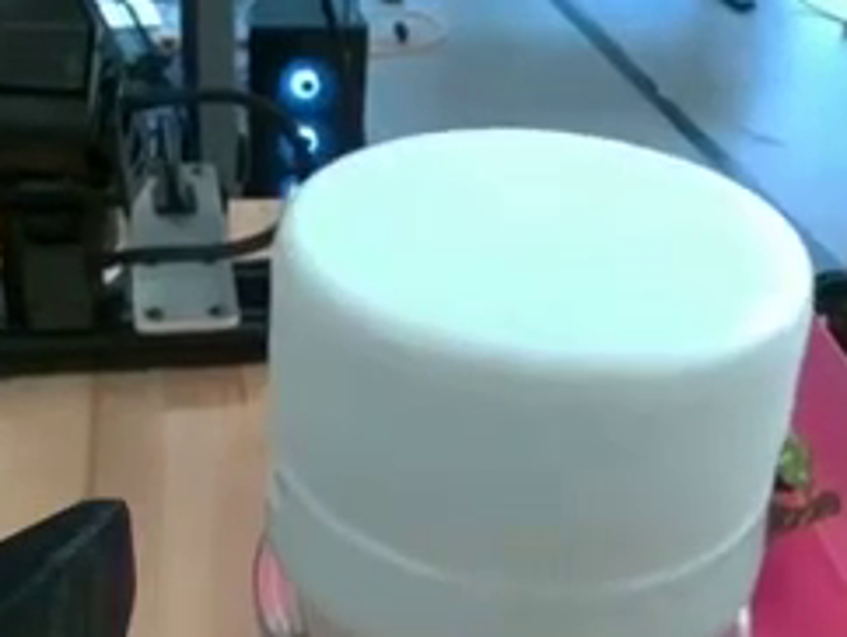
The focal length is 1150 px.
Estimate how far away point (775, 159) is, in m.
3.125
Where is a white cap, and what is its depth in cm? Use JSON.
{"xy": [537, 288], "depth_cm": 5.4}
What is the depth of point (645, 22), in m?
4.137
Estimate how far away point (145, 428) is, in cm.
51.9
